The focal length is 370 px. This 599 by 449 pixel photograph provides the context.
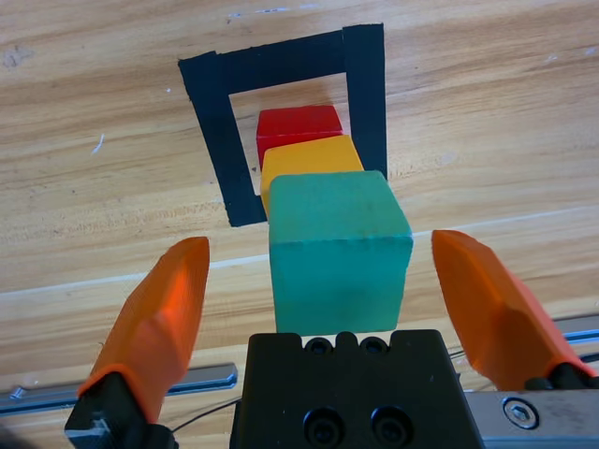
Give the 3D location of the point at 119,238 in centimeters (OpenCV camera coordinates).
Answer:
(-11.9, 0.8, 24.3)

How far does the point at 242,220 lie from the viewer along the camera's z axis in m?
0.238

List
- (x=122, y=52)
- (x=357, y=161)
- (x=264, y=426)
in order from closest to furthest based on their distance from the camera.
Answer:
(x=264, y=426)
(x=357, y=161)
(x=122, y=52)

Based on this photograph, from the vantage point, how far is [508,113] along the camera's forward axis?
0.203m

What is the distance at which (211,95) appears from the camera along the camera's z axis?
0.193m

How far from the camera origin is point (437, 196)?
0.765 feet

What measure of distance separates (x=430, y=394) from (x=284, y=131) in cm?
13.2

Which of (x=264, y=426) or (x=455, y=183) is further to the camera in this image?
(x=455, y=183)

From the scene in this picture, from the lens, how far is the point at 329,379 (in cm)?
7.0

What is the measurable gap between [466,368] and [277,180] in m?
0.307

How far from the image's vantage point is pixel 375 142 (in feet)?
0.692

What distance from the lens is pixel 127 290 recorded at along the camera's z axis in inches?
10.63

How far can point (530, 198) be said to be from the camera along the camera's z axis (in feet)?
0.776

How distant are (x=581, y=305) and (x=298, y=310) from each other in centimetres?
29.9

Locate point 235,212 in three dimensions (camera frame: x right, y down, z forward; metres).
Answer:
(-0.040, -0.009, 0.235)

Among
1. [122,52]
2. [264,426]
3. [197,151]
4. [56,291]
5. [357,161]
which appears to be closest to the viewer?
[264,426]

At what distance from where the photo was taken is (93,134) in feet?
0.664

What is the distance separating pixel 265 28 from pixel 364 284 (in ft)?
0.445

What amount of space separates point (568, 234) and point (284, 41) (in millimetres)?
231

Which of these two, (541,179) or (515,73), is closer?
(515,73)

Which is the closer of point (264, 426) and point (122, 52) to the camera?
point (264, 426)

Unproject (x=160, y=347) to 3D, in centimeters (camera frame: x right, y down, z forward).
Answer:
(-3.6, 3.1, 9.4)

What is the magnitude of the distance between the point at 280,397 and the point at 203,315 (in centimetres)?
23.6
